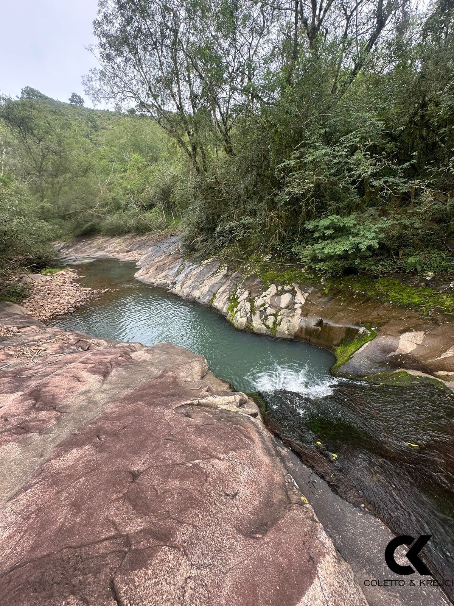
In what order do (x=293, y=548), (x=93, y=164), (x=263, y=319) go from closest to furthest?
(x=293, y=548) → (x=263, y=319) → (x=93, y=164)

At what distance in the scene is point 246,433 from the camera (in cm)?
333

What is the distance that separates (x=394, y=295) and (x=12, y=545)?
25.6 feet

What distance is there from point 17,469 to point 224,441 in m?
2.32

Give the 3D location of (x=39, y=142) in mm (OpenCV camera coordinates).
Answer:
(-18810, -16006, 23578)

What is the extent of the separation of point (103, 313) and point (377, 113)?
41.1ft

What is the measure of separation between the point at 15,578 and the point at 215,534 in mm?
1454

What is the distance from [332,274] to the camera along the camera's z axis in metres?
7.68

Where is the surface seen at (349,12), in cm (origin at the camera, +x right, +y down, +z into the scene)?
(600, -1424, 1155)

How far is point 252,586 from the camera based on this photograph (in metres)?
1.77

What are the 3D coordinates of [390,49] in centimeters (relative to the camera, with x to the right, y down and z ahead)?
(605, -937, 873)

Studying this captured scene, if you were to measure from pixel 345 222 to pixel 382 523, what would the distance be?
6.34 meters

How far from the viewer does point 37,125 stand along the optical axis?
79.5 ft

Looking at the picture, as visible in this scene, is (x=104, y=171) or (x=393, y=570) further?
(x=104, y=171)

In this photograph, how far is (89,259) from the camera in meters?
21.5

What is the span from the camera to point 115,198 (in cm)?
2562

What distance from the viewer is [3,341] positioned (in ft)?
19.8

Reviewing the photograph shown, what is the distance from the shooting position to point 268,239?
994 centimetres

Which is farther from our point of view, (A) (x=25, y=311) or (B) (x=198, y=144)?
(B) (x=198, y=144)

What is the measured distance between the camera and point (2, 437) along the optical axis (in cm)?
293

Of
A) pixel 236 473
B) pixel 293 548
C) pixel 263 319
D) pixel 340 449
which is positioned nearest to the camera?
pixel 293 548

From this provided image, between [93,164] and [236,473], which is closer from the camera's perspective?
[236,473]

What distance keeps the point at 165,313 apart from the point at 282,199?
638 centimetres
